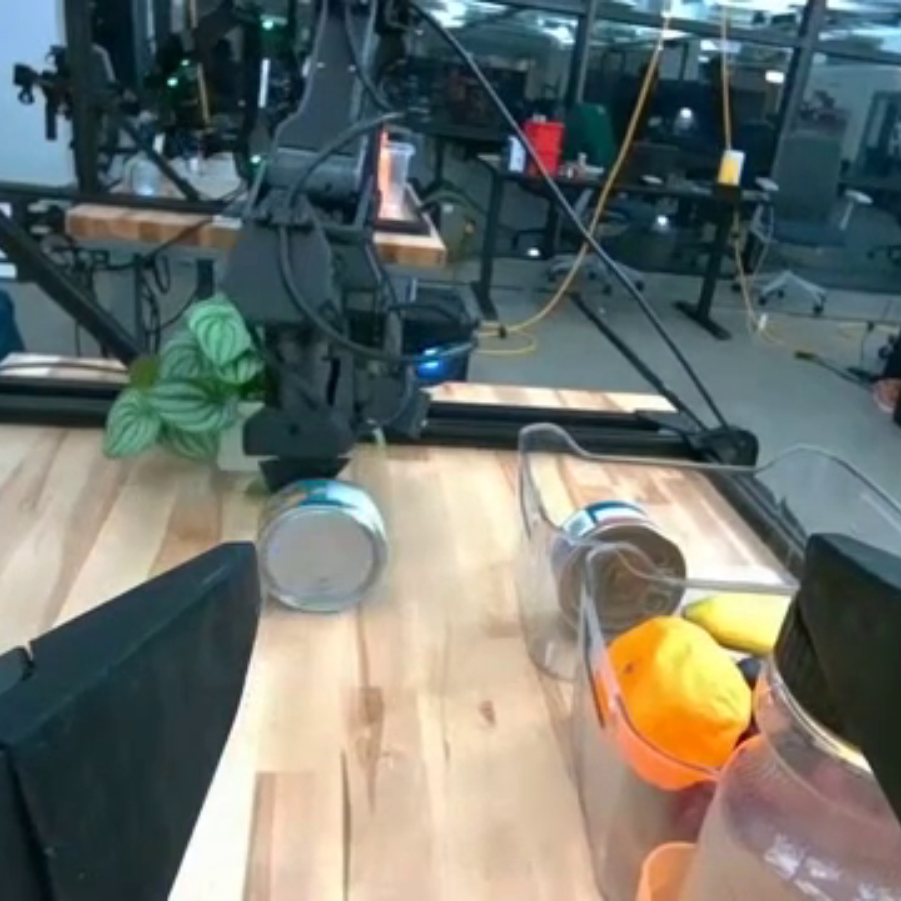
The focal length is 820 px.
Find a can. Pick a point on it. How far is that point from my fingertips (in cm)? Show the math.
Where the fingertips would meet: pixel (550, 589), depth ≈ 10.9 cm
Can: pixel (321, 549), depth ≈ 52.8 cm
Forward = object depth − fingertip depth = 52.8 − 10.9 = 41.9 cm
Right of the fingertips ≈ -10.8 cm
Down from the fingertips ≈ 4.5 cm
Total distance = √(forward² + right² + down²) = √(41.9² + (-10.8)² + 4.5²) = 43.5 cm
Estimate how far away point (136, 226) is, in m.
1.640
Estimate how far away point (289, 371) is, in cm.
52.8
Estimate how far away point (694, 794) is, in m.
0.354
